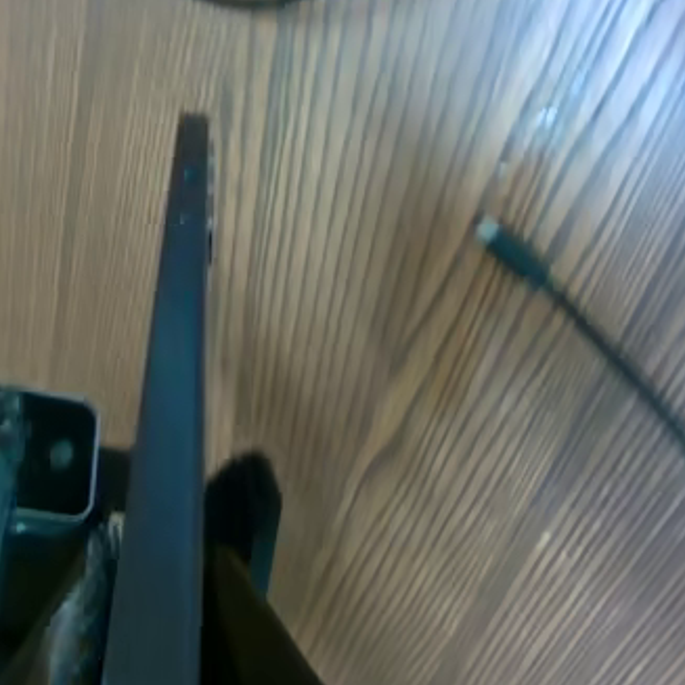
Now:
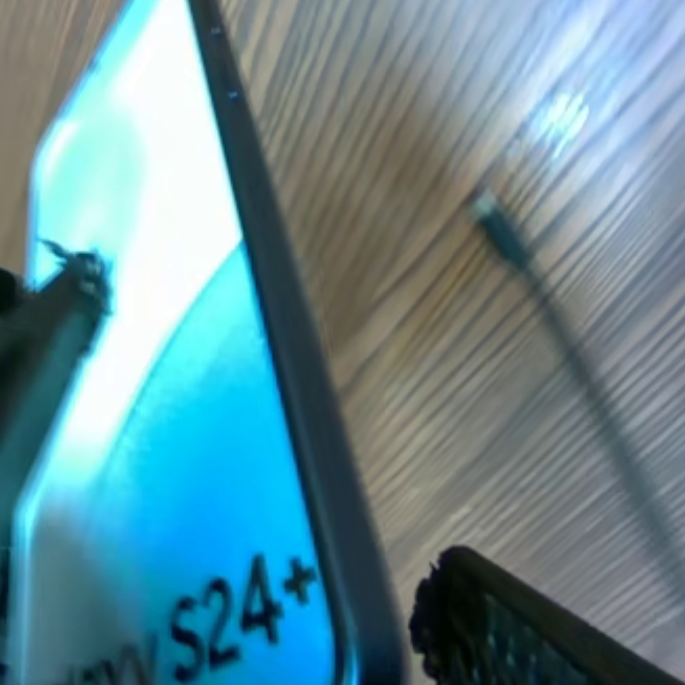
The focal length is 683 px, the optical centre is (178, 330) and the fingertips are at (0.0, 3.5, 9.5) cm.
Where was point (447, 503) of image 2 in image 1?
[527, 532]
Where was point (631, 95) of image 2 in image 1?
[603, 96]
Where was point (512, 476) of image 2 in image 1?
[587, 492]
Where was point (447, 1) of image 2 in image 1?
[404, 47]
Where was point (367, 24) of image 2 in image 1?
[337, 82]
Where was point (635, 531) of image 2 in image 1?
out of view
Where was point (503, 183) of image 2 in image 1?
[502, 204]
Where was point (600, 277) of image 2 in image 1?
[622, 275]
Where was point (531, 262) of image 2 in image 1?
[549, 274]
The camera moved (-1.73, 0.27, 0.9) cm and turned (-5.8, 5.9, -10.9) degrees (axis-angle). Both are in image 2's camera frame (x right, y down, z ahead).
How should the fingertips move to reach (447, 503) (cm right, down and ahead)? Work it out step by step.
Match in image 1: (527, 532)
Lens distortion: small
With the camera's turn undone = (527, 532) rotated by (5.8, -5.9, 10.9) degrees = (400, 503)
Disparity in x = 400 − 447 = -47 px
Pixels from centre = 400 − 178 = 222 px
Depth = (focal length × move right − pixels from centre × move ahead) / disparity = (683 × (-1.73) − 222 × 0.9) / (-47) = (-1181.59 − 199.8) / (-47) = -1381.39 / (-47) = 29.4 cm
Right of the camera = (x − centre x) × depth / focal length = (447 − 178) × 29.4 / 683 = 11.6 cm
Down from the camera = (y − centre y) × depth / focal length = (503 − 330) × 29.4 / 683 = 7.4 cm
Offset = (right, down, depth) − fingertips = (11.6, 7.4, 29.4) − (0.0, 3.5, 9.5) = (11.6, 3.9, 19.9) cm
Would the fingertips close on that exact spot? no
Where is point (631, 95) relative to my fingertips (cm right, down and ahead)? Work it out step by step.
Match in image 1: (603, 96)
Lens distortion: small
With the camera's turn undone = (603, 96) rotated by (5.8, -5.9, 10.9) degrees = (564, 110)
Disparity in x = 564 − 631 = -67 px
Pixels from centre = 564 − 178 = 386 px
Depth = (focal length × move right − pixels from centre × move ahead) / disparity = (683 × (-1.73) − 386 × 0.9) / (-67) = (-1181.59 − 347.4) / (-67) = -1528.99 / (-67) = 22.8 cm
Right of the camera ≈ 15.4 cm
Down from the camera ≈ -8.0 cm
Offset = (right, down, depth) − fingertips = (15.4, -8.0, 22.8) − (0.0, 3.5, 9.5) = (15.4, -11.5, 13.3) cm
Would the fingertips close on that exact spot? no
